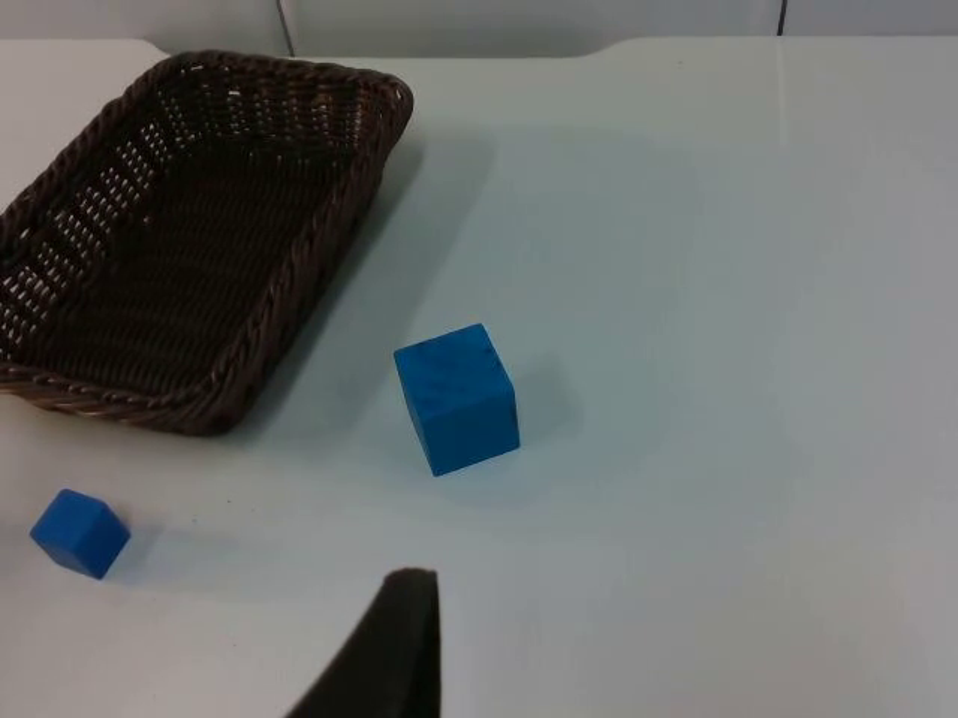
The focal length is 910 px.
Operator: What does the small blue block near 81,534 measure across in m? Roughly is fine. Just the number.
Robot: 0.04
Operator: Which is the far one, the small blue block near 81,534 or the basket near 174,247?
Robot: basket
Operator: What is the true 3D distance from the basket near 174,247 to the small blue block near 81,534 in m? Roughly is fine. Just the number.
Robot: 0.23
